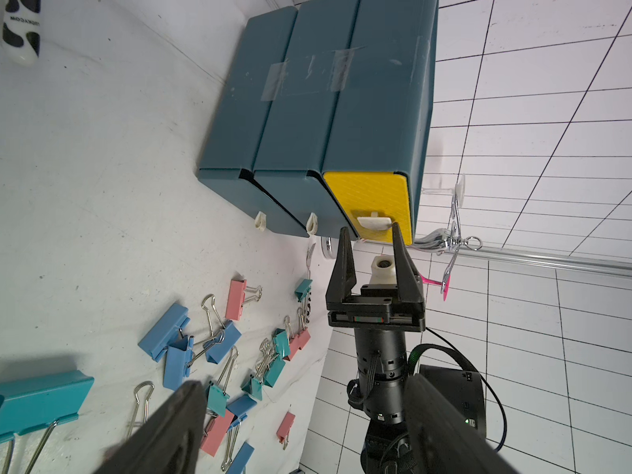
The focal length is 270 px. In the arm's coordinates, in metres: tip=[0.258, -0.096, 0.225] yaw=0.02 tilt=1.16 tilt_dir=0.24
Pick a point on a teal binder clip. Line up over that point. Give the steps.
Teal binder clip: pixel (35, 403)
Where the gripper would land: (13, 283)
Gap right in the picture: about -0.012 m (as if seen from straight overhead; perspective puts the point's pixel right of the landing spot)
Gap up in the picture: about -0.074 m
Picture right, in the arm's axes = (cos(yaw), sin(yaw)) = (cos(0.02), sin(0.02)) = (1.000, 0.020)
Picture up, in the arm's axes = (-sin(yaw), cos(yaw)) = (-0.020, 1.000)
Move = gap right * picture right + gap up * picture up = -0.012 * (1.000, 0.020) + (-0.074) * (-0.020, 1.000) = (-0.011, -0.074) m
New position = tip + move = (0.258, -0.096) + (-0.011, -0.074) = (0.247, -0.170) m
Length of the move = sqrt((-0.011)^2 + (-0.074)^2) = 0.075 m
Already lined up (within 0.02 m)? 0.075 >= 0.02, so no
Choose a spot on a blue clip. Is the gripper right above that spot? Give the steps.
Blue clip: pixel (164, 333)
Where the gripper would land: (13, 283)
Gap right in the picture: about 0.088 m
Gap up in the picture: about -0.086 m
Picture right, in the arm's axes = (cos(yaw), sin(yaw)) = (cos(0.02), sin(0.02)) = (1.000, 0.020)
Picture up, in the arm's axes = (-sin(yaw), cos(yaw)) = (-0.020, 1.000)
Move = gap right * picture right + gap up * picture up = 0.088 * (1.000, 0.020) + (-0.086) * (-0.020, 1.000) = (0.090, -0.084) m
New position = tip + move = (0.258, -0.096) + (0.090, -0.084) = (0.348, -0.180) m
Length of the move = sqrt(0.090^2 + (-0.084)^2) = 0.123 m
Lined up (within 0.02 m)? 0.123 >= 0.02, so no
